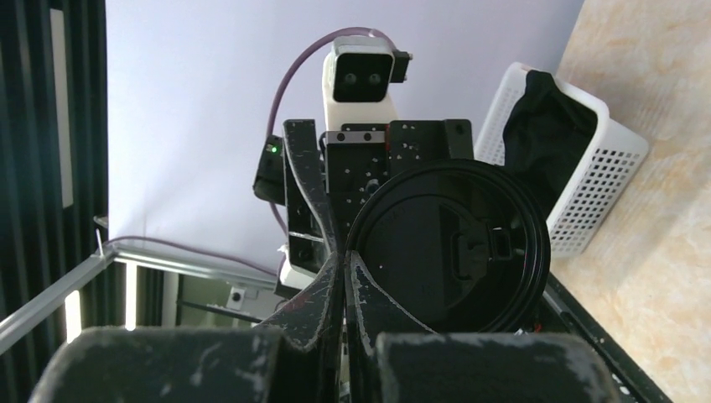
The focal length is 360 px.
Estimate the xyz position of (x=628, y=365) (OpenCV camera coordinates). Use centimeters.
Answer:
(33.9, 20.1, 44.5)

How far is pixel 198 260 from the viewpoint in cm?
94.5

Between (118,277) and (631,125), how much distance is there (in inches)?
137.53

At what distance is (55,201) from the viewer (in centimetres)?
226.8

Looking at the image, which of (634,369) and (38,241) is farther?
(38,241)

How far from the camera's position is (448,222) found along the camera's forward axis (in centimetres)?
16.0

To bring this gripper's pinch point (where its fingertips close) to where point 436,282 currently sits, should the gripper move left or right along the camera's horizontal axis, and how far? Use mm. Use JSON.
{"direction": "right", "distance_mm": 41}

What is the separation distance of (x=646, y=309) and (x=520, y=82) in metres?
0.443

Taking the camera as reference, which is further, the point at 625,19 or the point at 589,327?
the point at 625,19

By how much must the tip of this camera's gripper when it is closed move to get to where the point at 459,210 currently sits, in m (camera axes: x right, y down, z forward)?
(0.050, -0.018, 0.011)

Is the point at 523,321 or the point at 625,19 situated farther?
the point at 625,19

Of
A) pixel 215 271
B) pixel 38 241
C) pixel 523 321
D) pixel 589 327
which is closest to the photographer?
pixel 523 321

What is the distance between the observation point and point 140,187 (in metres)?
0.873

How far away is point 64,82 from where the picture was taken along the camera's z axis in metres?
2.098

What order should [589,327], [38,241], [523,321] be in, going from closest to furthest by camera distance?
[523,321] < [589,327] < [38,241]

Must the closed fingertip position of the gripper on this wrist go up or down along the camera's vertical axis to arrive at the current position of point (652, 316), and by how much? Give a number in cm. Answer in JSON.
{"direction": "down", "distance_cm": 11.3}

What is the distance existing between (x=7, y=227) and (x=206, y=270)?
194.9cm

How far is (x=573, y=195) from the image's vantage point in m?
0.464

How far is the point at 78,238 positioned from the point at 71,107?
0.891 metres

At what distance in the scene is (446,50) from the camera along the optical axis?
0.766 m

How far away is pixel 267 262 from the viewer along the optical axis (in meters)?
0.955

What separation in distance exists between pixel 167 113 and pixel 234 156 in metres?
0.171

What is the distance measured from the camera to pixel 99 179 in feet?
8.317

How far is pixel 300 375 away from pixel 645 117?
0.617m

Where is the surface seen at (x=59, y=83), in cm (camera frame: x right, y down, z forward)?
(-172.4, -70.0, 208.5)

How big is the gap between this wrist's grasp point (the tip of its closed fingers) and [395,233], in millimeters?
24

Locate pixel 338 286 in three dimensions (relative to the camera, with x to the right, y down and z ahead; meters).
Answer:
(-0.005, 0.024, 0.104)
